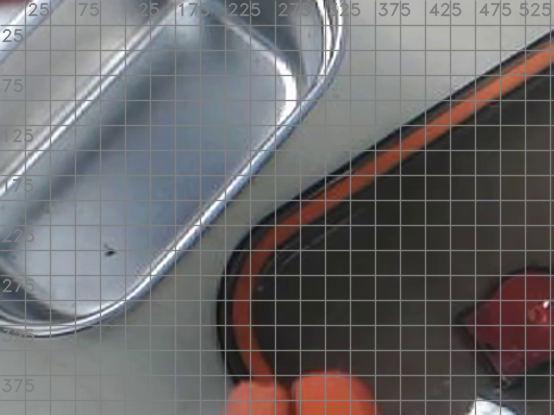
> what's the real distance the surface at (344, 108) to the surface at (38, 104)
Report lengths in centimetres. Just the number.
11.0
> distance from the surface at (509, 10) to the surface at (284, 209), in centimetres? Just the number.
11.7
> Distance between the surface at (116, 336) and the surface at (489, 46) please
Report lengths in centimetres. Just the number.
17.4
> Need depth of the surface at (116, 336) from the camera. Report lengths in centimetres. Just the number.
33.9
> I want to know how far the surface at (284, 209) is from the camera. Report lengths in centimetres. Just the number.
35.0
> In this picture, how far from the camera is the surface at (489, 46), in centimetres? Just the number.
36.8
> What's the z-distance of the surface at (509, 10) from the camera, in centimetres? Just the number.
37.2
